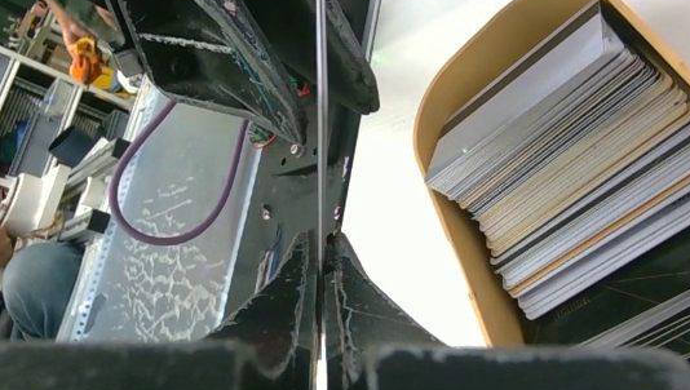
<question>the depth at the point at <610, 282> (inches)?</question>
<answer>It's roughly 7.4in from the lens.</answer>
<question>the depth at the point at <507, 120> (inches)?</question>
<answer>It's roughly 8.7in from the lens.</answer>
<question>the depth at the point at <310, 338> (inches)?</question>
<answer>It's roughly 3.2in from the lens.</answer>
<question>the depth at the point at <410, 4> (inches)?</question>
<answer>It's roughly 15.0in from the lens.</answer>
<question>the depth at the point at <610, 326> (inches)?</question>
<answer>It's roughly 7.3in from the lens.</answer>
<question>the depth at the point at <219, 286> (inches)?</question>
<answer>It's roughly 17.5in from the lens.</answer>
